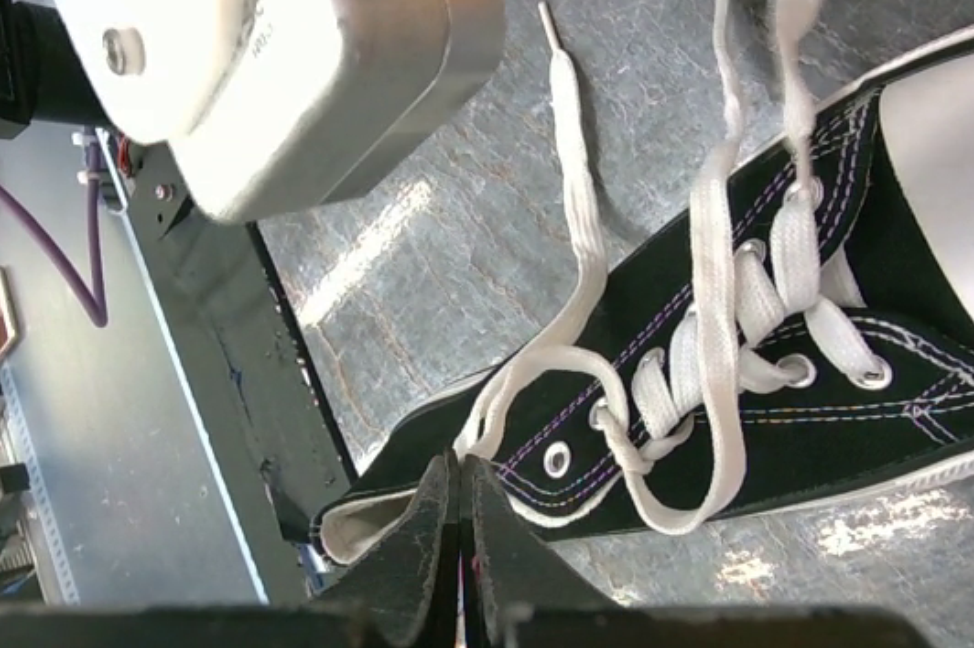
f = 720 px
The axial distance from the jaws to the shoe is 2.5 centimeters.
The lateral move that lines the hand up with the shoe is 8.1 centimeters right.
